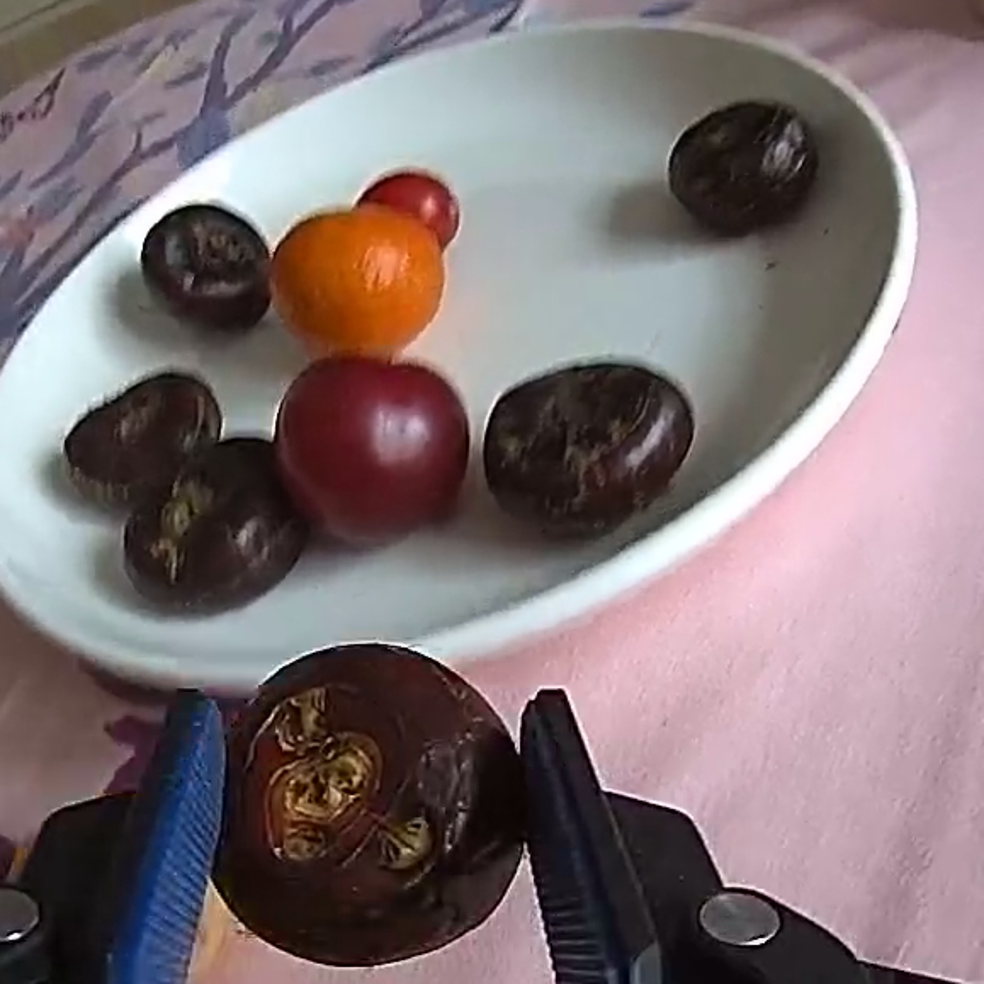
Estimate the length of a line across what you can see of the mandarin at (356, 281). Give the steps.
Real size ≈ 4.4 cm
Opposite edges: (272, 281), (444, 281)
Size in the image = 444 − 272 = 172 px
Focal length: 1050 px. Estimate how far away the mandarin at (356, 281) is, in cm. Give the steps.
Distance from the camera = focal length × real size / size in the image = 1050 × 4.4 / 172 = 26.9 cm
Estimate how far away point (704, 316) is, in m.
0.242
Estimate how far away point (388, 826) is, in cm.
10.6
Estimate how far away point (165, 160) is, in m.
0.468
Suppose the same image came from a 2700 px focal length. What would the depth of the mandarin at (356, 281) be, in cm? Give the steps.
Distance from the camera = focal length × real size / size in the image = 2700 × 4.4 / 172 = 69.1 cm
